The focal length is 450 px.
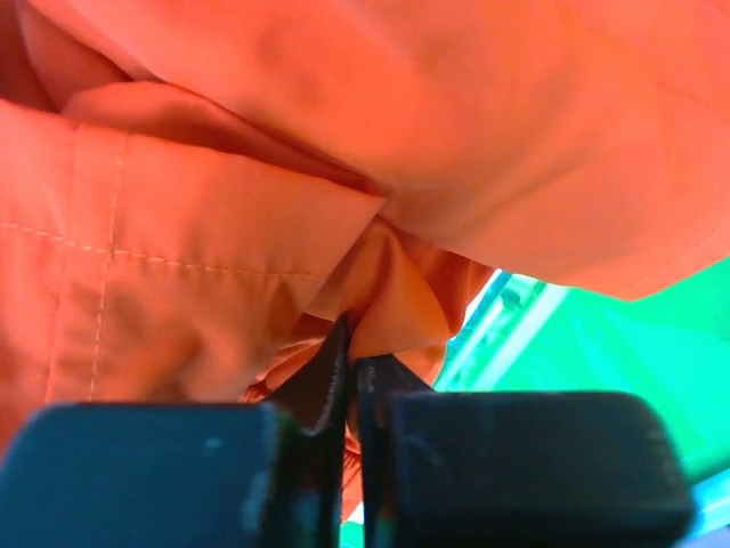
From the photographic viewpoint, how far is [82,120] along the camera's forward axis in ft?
0.329

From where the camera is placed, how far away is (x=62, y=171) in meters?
0.093

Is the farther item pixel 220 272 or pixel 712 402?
pixel 712 402

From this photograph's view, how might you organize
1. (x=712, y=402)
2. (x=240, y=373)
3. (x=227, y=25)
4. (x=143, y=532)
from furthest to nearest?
1. (x=712, y=402)
2. (x=240, y=373)
3. (x=227, y=25)
4. (x=143, y=532)

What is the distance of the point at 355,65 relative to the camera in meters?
0.095

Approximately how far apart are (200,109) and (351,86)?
0.034m

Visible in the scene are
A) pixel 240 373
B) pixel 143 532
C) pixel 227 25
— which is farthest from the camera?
pixel 240 373

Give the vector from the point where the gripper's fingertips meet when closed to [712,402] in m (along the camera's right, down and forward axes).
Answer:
(0.162, 0.039, 0.053)

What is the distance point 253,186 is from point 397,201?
3.6cm

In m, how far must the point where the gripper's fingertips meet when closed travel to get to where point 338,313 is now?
0.023

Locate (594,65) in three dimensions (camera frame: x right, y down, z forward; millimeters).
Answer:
(50, -46, 97)

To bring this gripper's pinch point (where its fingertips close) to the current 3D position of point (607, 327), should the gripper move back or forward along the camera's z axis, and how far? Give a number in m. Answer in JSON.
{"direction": "forward", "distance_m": 0.044}

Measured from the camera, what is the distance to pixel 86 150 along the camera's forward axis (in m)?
0.092

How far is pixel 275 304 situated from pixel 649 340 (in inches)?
6.62

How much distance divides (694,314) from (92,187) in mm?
220

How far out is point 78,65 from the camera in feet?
0.354

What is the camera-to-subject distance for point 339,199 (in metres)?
0.108

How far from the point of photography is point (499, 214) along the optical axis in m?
0.120

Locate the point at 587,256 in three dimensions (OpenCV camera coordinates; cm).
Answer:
(6.5, -0.6, 13.1)

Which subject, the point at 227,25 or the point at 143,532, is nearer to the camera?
the point at 143,532

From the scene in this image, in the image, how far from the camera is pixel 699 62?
100 millimetres

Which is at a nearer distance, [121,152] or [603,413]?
[603,413]

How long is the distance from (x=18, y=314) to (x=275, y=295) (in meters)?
0.059

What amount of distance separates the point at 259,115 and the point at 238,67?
11 mm

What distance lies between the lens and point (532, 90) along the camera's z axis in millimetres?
97

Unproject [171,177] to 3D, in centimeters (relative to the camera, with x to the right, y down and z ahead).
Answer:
(-4.2, -2.1, 9.5)

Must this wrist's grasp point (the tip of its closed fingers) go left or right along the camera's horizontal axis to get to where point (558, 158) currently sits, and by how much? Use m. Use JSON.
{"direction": "right", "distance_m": 0.050}
